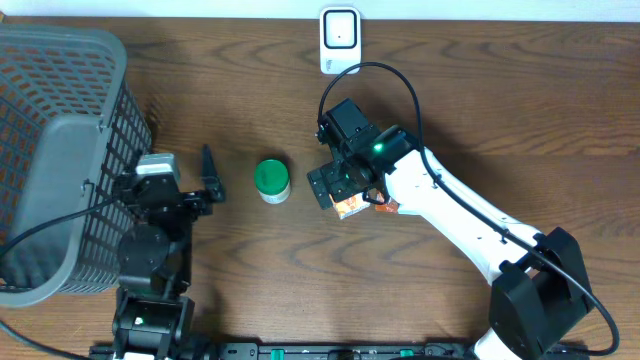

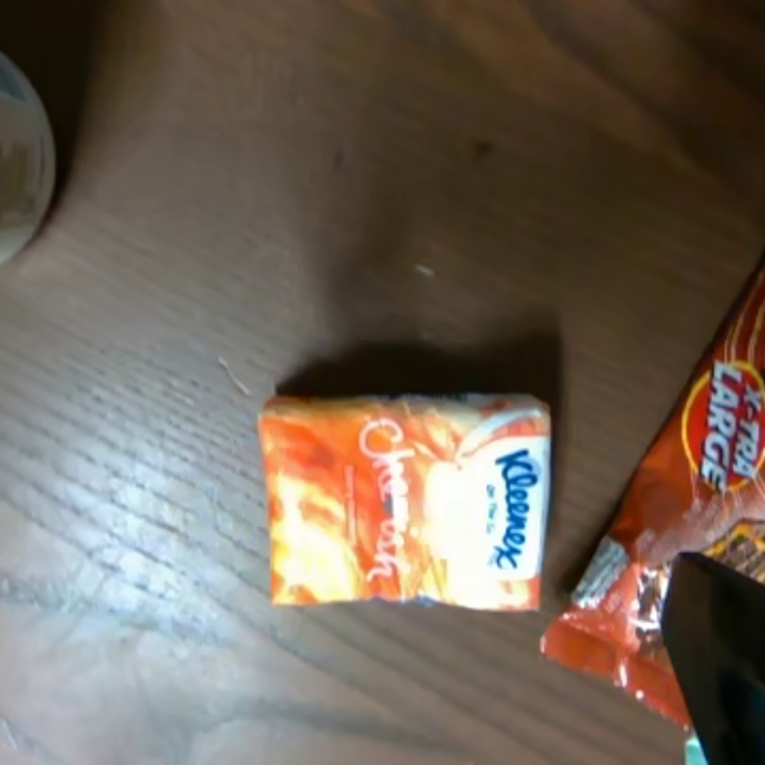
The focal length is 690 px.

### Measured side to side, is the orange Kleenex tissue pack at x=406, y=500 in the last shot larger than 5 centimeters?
yes

